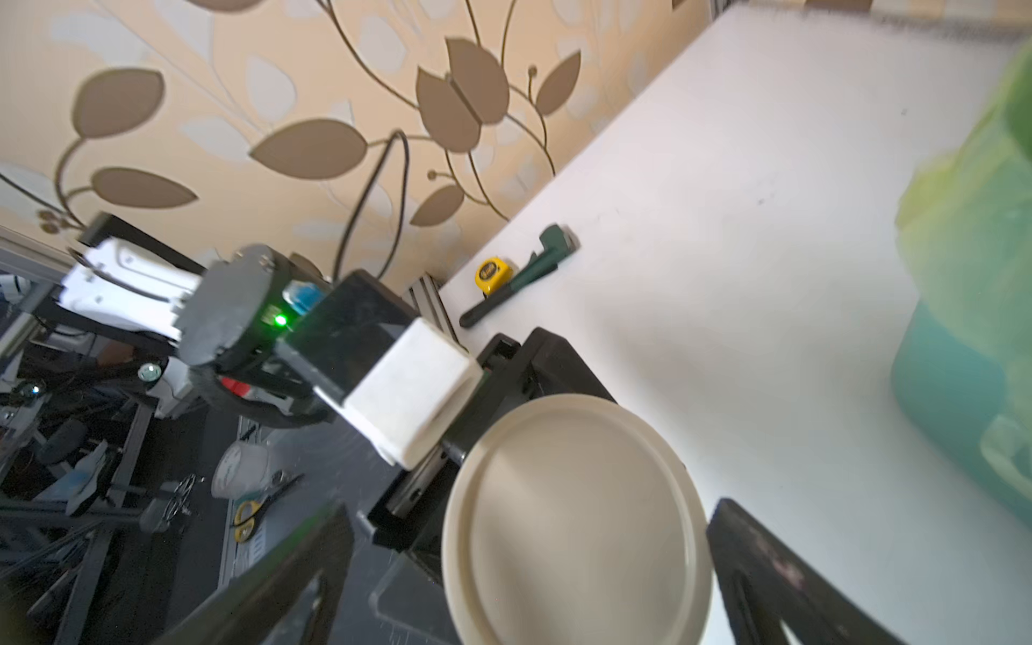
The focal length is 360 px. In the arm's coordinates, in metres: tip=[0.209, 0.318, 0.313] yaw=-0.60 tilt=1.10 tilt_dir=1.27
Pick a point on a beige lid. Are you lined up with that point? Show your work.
Beige lid: at (575, 552)
Where the gripper would land if lowered straight down: (562, 527)
Gap right in the picture ~ 0.003 m
Gap up in the picture ~ -0.006 m
Picture right, in the arm's axes = (cos(yaw), sin(yaw)) = (cos(-0.60), sin(-0.60)) = (0.825, -0.565)
Picture up, in the arm's axes = (-sin(yaw), cos(yaw)) = (0.565, 0.825)
Move = gap right * picture right + gap up * picture up = 0.003 * (0.825, -0.565) + (-0.006) * (0.565, 0.825) = (-0.001, -0.007) m
Goal = tip + move = (0.209, 0.318) + (-0.001, -0.007) = (0.208, 0.311) m
Length of the move = sqrt((-0.001)**2 + (-0.007)**2) = 0.007 m
Lined up (within 0.02 m)? 0.007 < 0.02, so yes
